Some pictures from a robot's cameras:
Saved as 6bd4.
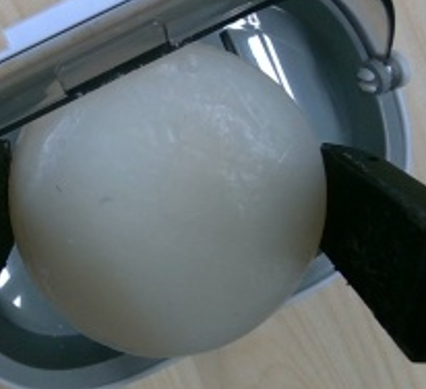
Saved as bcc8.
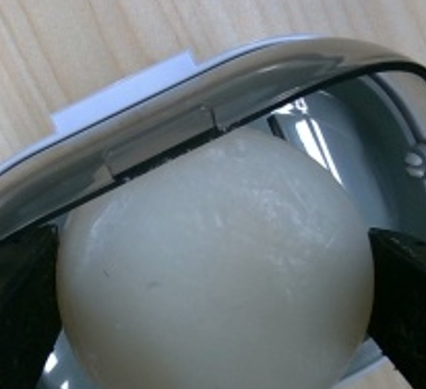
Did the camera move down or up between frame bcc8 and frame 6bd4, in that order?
Down
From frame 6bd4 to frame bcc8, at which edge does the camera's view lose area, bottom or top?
Bottom
